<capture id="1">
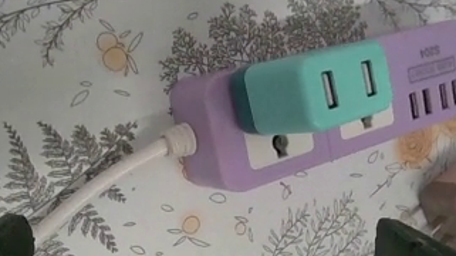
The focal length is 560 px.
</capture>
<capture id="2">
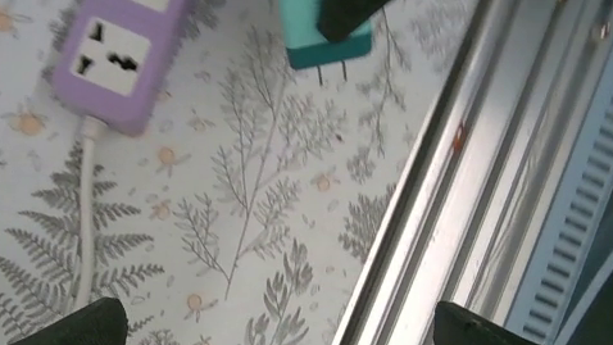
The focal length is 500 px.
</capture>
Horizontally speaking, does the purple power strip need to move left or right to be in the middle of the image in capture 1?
left
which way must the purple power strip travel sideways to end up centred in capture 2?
right
